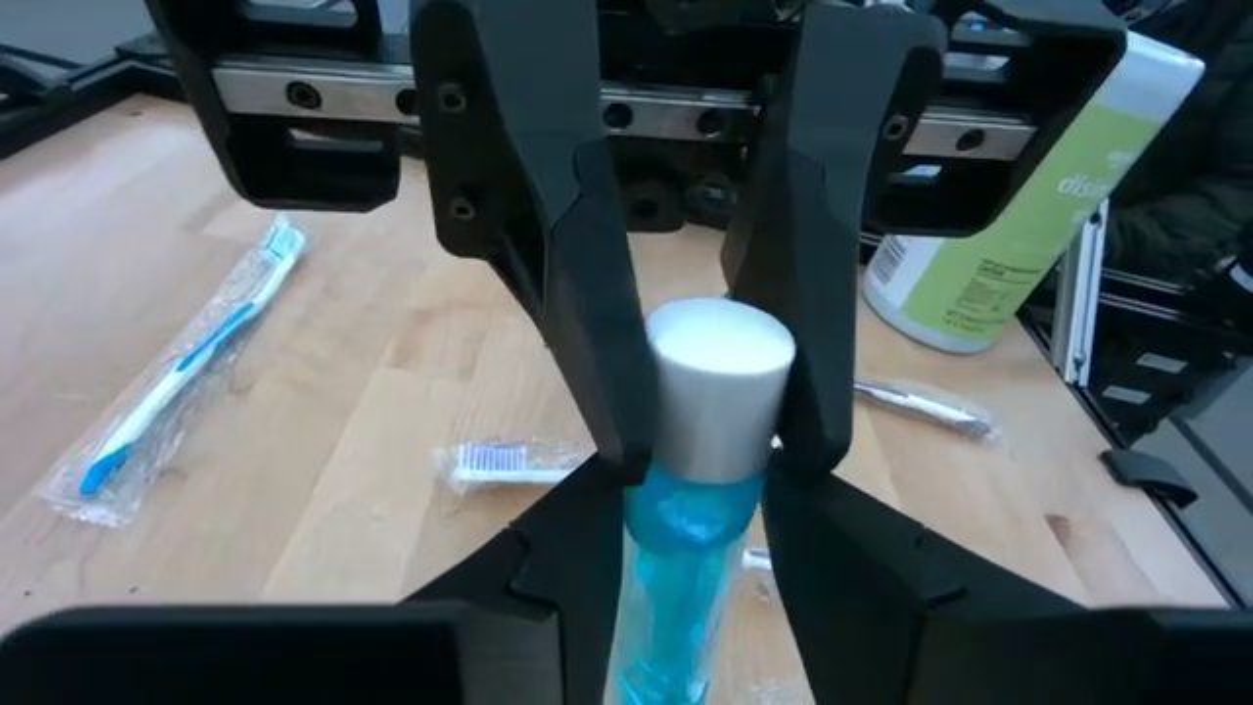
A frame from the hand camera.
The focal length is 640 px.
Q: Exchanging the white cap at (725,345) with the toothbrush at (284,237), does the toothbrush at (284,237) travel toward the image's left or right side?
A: Right.
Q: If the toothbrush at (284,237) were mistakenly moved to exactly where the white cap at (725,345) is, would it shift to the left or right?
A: Right.
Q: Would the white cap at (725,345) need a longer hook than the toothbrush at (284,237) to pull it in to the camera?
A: No.
